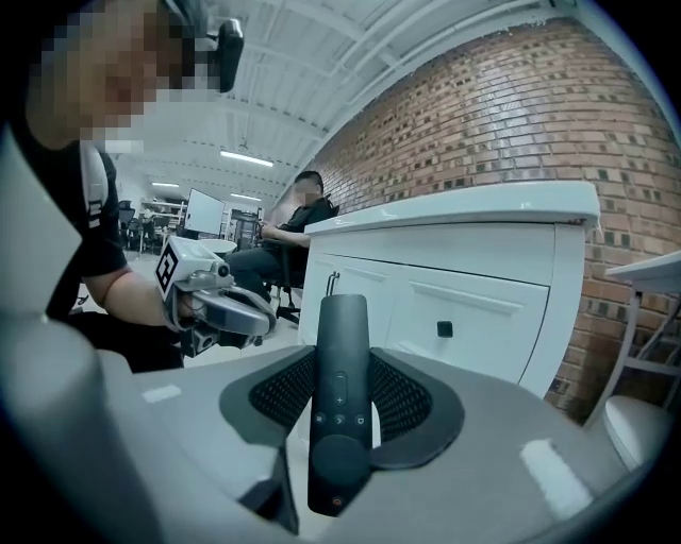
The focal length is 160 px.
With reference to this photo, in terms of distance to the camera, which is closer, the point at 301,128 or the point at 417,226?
the point at 417,226

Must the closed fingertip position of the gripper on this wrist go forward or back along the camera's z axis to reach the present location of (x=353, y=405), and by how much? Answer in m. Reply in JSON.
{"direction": "back", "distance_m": 0.025}

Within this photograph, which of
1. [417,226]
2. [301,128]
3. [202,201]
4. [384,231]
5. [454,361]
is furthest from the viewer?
[202,201]

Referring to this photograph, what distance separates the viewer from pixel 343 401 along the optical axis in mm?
83

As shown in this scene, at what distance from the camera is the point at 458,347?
23.2cm

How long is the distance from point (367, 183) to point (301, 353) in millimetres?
1404

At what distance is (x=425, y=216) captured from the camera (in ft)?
0.931

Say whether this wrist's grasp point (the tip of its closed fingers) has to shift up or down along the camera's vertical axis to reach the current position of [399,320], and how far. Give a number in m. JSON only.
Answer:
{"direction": "down", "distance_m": 0.067}

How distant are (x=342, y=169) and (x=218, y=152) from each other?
13.601ft

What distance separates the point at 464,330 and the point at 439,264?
0.132 metres

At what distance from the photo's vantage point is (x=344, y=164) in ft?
5.404

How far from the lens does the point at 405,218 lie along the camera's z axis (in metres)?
0.324

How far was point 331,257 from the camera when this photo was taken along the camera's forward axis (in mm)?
686

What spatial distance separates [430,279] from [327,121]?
3.246m

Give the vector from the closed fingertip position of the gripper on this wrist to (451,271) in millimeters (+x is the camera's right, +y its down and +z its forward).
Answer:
(210, -49, 158)

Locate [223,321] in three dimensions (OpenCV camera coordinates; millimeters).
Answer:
(-133, 59, 152)

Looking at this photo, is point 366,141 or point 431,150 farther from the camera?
point 366,141

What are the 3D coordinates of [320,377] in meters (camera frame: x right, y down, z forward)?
(-0.014, 0.071, 0.093)

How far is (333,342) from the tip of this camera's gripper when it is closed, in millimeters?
7

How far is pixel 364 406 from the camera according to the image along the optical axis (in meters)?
0.081

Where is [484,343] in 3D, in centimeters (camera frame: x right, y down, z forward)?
(22.9, 12.0, 19.4)

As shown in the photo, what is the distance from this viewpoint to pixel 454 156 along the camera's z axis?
0.615 m

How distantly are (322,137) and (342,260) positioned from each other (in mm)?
3102

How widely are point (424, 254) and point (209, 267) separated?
390 millimetres

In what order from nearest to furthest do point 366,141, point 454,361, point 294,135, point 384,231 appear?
point 454,361, point 384,231, point 366,141, point 294,135

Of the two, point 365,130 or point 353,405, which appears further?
point 365,130

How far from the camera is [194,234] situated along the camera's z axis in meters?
3.282
